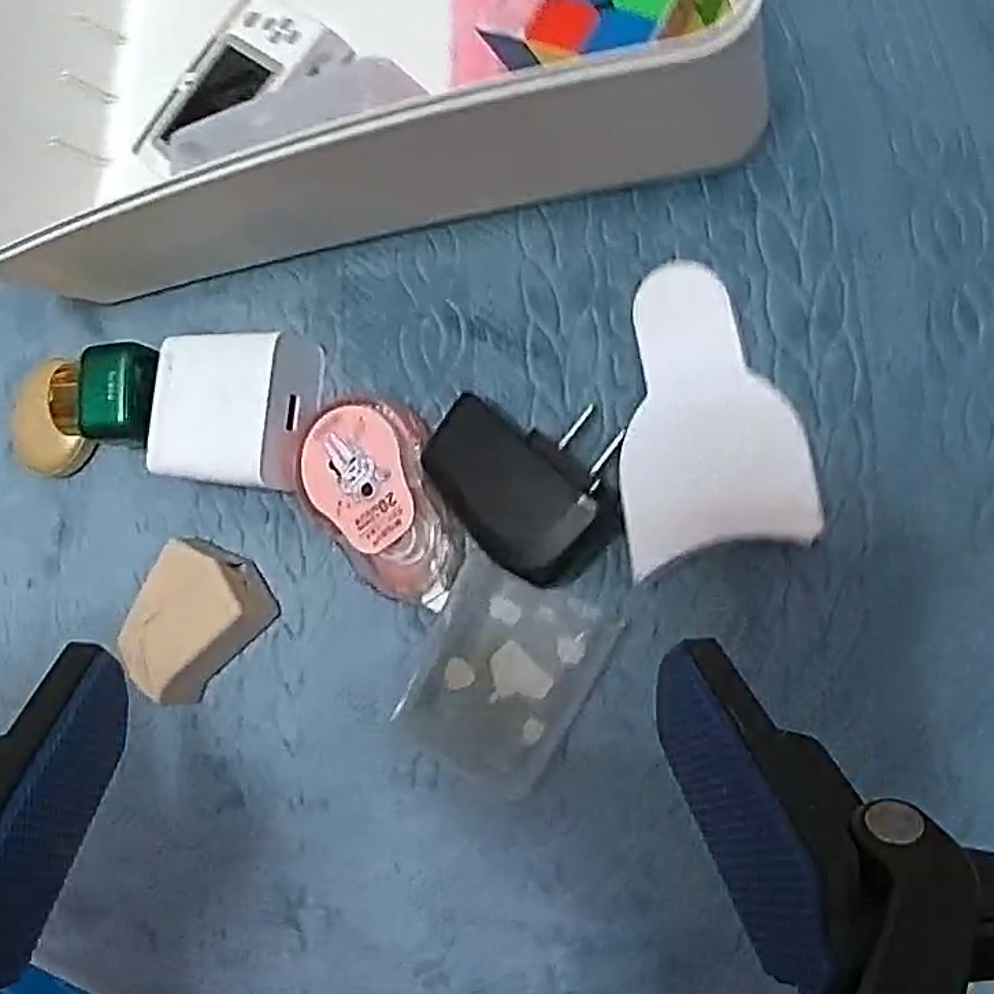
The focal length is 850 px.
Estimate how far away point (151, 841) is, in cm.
30.3
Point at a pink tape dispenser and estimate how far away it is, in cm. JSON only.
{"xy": [370, 496], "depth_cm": 26.0}
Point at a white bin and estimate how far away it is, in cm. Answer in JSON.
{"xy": [384, 201], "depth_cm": 25.7}
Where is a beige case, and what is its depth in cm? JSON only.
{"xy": [199, 619], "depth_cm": 28.0}
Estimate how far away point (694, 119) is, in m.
0.200
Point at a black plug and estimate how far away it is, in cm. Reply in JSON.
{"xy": [520, 510], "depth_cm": 23.0}
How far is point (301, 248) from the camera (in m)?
0.299
